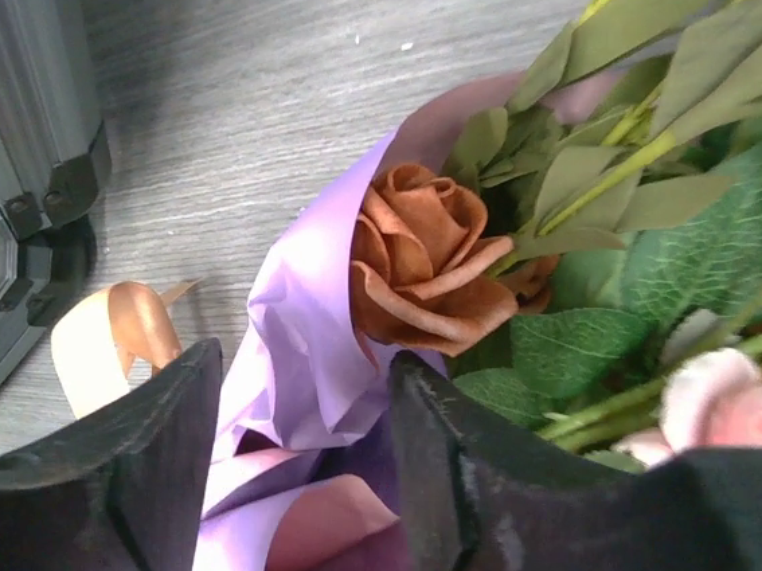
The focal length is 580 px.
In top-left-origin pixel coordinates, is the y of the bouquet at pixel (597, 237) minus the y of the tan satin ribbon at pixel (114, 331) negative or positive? Negative
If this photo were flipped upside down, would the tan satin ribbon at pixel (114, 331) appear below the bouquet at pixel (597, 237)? No
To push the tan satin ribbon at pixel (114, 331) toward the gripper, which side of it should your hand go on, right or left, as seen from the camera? Left
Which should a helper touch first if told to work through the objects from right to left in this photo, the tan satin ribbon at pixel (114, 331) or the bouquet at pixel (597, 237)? The bouquet
